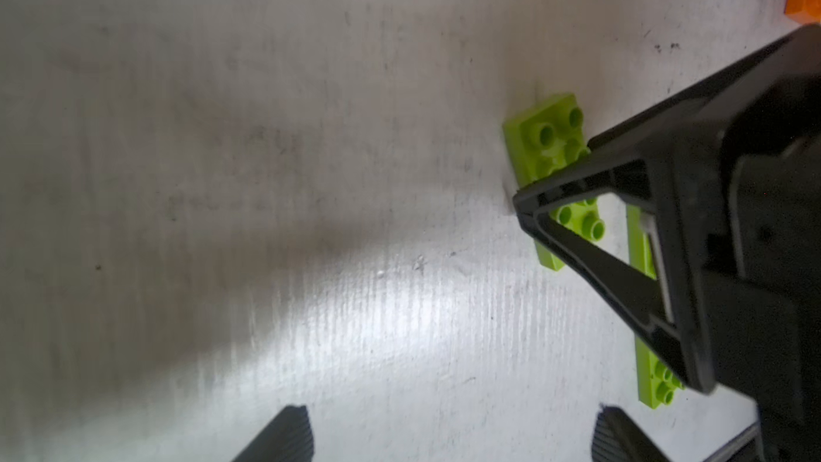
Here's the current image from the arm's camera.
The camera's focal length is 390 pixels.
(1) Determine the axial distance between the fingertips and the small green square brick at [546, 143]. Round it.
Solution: 8 centimeters
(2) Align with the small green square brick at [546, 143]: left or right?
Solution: right
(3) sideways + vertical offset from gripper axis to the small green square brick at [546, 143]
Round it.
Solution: 4 centimeters to the right and 4 centimeters up
